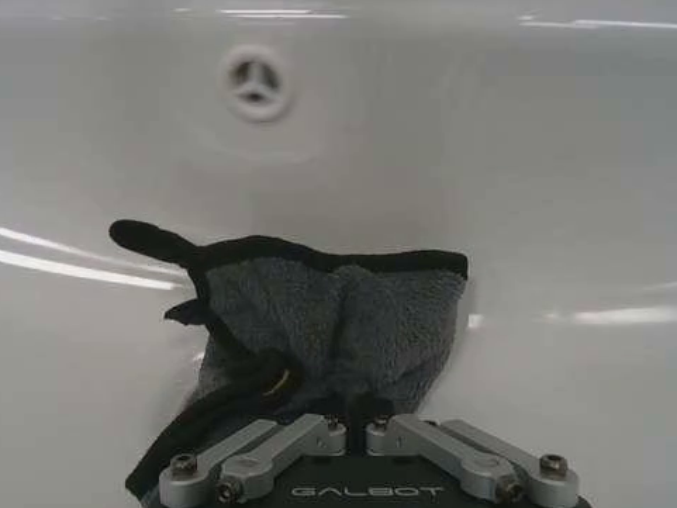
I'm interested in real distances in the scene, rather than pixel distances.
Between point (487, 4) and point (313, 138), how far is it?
8.2 cm.
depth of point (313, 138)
23.3 cm.
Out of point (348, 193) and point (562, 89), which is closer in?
Point (562, 89).
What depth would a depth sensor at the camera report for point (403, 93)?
21.7 cm.
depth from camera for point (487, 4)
20.4 cm.
